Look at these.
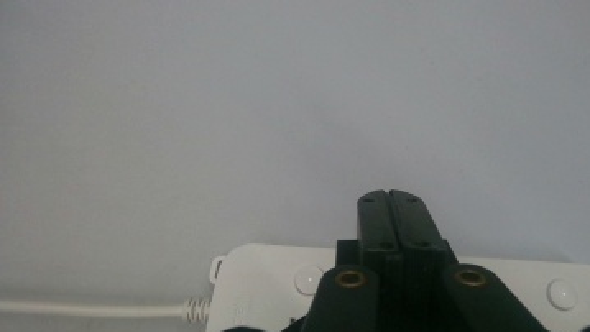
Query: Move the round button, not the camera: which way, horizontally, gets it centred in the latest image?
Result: Left
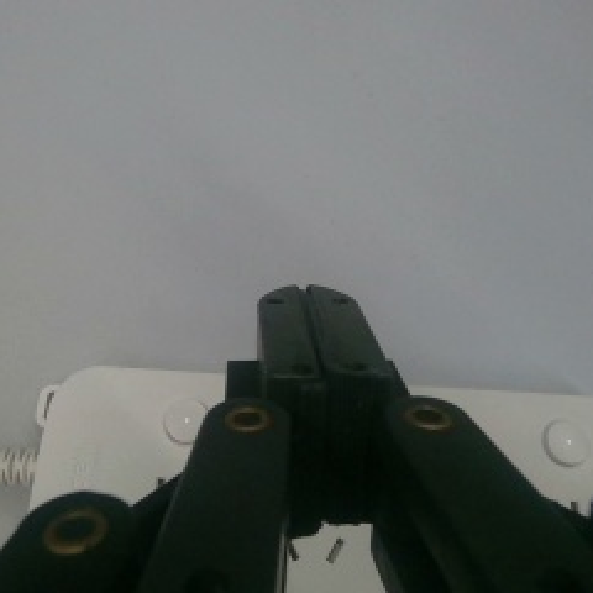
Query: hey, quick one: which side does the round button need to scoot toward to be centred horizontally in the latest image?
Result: Left
